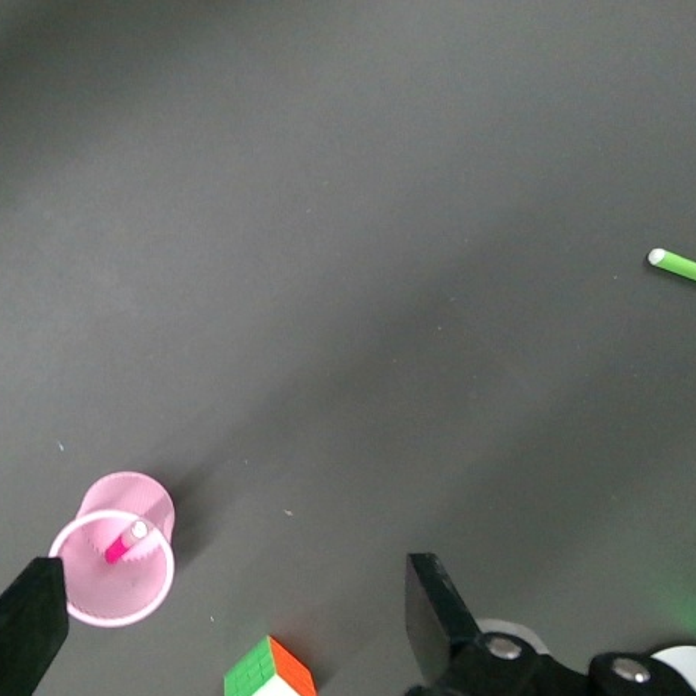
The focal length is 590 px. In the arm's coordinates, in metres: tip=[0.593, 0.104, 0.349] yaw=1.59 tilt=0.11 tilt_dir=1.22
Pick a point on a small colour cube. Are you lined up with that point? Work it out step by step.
Small colour cube: pixel (272, 693)
Going straight down, the gripper lands at: (222, 392)
Error right in the picture ~ 0.033 m
Error up in the picture ~ -0.254 m
Picture right, in the arm's axes = (cos(yaw), sin(yaw)) = (cos(1.59), sin(1.59)) = (-0.019, 1.000)
Picture up, in the arm's axes = (-sin(yaw), cos(yaw)) = (-1.000, -0.019)
Move = error right * picture right + error up * picture up = 0.033 * (-0.019, 1.000) + (-0.254) * (-1.000, -0.019) = (0.253, 0.038) m
Target = tip + move = (0.593, 0.104) + (0.253, 0.038) = (0.846, 0.142) m
Length of the move = sqrt(0.253**2 + 0.038**2) = 0.256 m
Lined up (within 0.02 m)? 0.256 >= 0.02, so no
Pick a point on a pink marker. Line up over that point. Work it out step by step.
Pink marker: pixel (112, 557)
Going straight down, the gripper lands at: (222, 392)
Error right in the picture ~ -0.100 m
Error up in the picture ~ -0.140 m
Picture right, in the arm's axes = (cos(yaw), sin(yaw)) = (cos(1.59), sin(1.59)) = (-0.019, 1.000)
Picture up, in the arm's axes = (-sin(yaw), cos(yaw)) = (-1.000, -0.019)
Move = error right * picture right + error up * picture up = -0.100 * (-0.019, 1.000) + (-0.140) * (-1.000, -0.019) = (0.142, -0.097) m
Target = tip + move = (0.593, 0.104) + (0.142, -0.097) = (0.735, 0.007) m
Length of the move = sqrt(0.142**2 + (-0.097)**2) = 0.172 m
Lined up before moving (within 0.02 m)? 0.172 >= 0.02, so no
